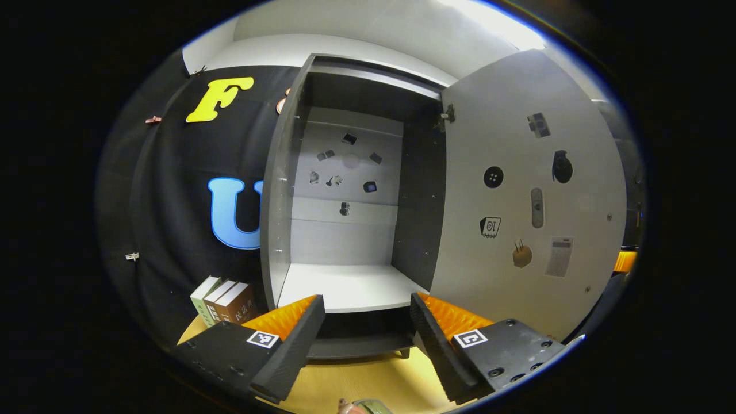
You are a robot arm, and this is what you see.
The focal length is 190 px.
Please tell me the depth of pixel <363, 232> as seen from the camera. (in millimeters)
618 millimeters.
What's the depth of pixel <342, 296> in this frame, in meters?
The camera is 0.369 meters from pixel <342, 296>.
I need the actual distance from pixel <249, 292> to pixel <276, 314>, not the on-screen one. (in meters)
roughly 0.489 meters
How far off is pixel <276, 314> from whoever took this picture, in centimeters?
10.2 centimeters from the camera.
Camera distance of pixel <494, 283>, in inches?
It's roughly 8.9 inches from the lens.
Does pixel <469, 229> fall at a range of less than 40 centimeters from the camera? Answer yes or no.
Yes
